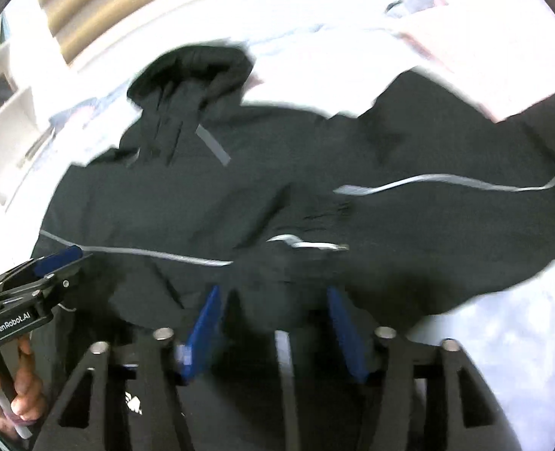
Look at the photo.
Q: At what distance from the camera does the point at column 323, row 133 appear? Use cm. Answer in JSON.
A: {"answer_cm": 23.9}
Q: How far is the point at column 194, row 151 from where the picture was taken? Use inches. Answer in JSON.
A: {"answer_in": 11.0}
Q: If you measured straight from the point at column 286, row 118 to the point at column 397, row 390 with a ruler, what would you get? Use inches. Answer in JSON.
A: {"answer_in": 11.4}
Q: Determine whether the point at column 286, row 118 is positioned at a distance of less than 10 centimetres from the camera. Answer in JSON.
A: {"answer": false}
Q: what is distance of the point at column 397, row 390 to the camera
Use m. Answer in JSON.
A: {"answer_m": 0.047}
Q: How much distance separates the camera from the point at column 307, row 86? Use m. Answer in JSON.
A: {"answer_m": 0.357}
